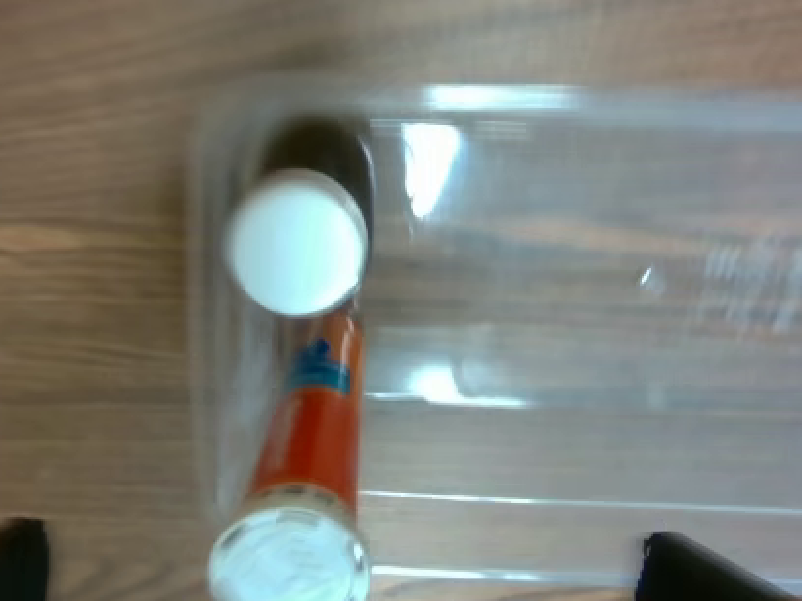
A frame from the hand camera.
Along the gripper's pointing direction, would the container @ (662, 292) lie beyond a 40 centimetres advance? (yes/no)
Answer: No
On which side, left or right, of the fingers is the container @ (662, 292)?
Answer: Right.
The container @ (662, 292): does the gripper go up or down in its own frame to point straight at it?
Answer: Down.
